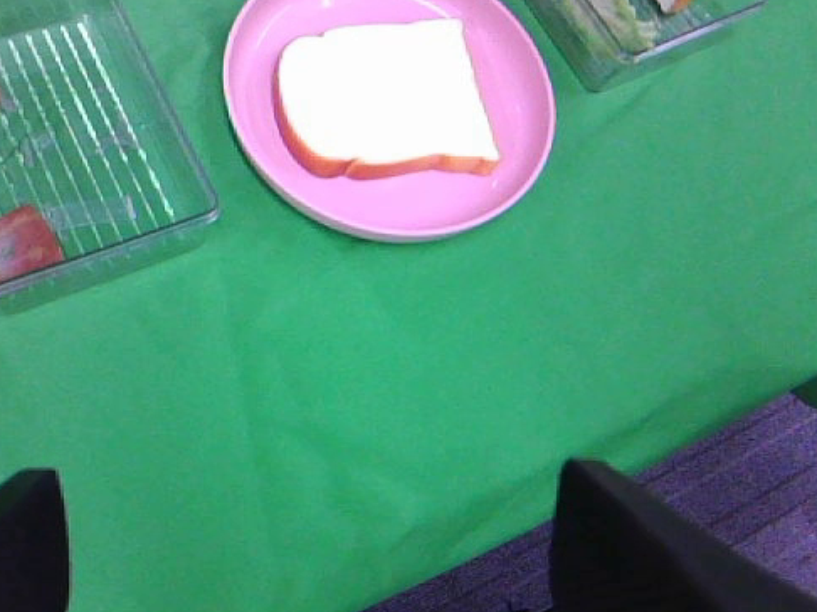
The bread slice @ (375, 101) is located 42.0 cm from the end effector's fingertips.
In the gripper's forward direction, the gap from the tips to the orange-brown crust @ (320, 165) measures 39.4 cm.
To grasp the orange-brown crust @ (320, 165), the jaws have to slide right.
